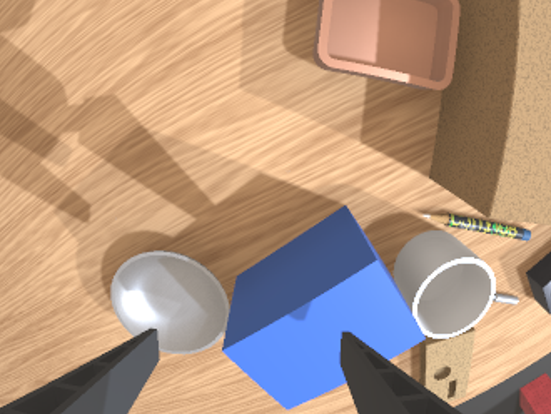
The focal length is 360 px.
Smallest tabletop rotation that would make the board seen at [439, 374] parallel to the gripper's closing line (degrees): 76
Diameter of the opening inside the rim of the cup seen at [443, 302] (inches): 2.4
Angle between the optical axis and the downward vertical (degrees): 19
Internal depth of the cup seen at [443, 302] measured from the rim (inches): 1.8
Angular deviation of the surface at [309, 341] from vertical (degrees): 90
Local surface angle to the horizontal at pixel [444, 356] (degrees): 0
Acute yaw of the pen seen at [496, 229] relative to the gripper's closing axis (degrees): 9
